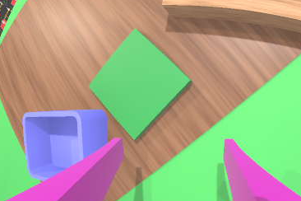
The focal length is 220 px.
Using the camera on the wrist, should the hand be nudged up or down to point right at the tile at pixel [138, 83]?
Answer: up
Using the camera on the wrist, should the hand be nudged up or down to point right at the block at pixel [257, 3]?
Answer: up
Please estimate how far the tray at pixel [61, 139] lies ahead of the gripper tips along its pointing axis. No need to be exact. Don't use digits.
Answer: three inches
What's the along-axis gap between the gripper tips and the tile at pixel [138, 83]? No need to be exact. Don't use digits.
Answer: two inches
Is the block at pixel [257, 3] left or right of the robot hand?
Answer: right
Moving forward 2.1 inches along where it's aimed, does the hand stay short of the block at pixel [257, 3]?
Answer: no
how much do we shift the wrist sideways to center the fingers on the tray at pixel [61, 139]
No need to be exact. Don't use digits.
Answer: six inches to the left
